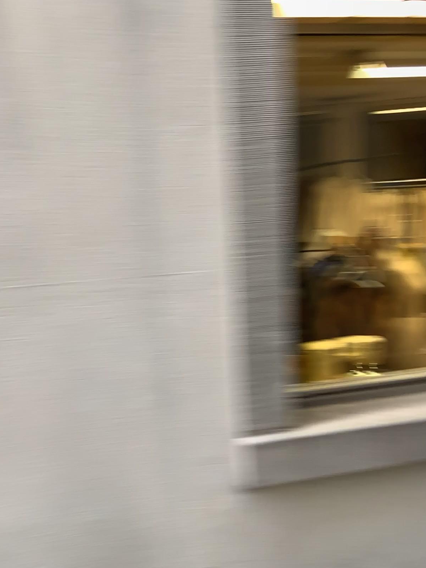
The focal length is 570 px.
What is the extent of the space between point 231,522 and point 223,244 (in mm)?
806

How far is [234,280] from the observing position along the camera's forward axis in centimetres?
149

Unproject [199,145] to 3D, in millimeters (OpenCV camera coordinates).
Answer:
(-33, -340, 1404)

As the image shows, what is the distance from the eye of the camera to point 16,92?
1272 millimetres

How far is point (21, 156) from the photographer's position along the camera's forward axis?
4.25 feet

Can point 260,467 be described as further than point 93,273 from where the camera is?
Yes

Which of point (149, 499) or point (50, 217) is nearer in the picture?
point (50, 217)

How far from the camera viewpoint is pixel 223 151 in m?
1.42

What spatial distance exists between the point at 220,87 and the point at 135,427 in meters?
0.89

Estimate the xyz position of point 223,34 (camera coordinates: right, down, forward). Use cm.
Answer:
(3, -60, 138)

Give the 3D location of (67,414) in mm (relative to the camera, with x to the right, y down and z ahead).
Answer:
(-370, 330, 1430)

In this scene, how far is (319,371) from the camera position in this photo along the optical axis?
181cm

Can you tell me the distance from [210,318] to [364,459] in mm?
657

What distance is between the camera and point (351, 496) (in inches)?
67.7

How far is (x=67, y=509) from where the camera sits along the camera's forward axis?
1.47 m

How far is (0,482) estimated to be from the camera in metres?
1.41

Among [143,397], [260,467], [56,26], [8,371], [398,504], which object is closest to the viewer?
[56,26]

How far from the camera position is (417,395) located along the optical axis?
181cm

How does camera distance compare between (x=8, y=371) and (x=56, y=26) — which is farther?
(x=8, y=371)

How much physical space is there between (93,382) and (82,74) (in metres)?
0.74

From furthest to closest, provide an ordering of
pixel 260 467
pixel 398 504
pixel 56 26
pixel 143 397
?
1. pixel 398 504
2. pixel 260 467
3. pixel 143 397
4. pixel 56 26

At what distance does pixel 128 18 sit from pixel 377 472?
144 cm

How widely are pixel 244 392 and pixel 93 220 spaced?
619 mm
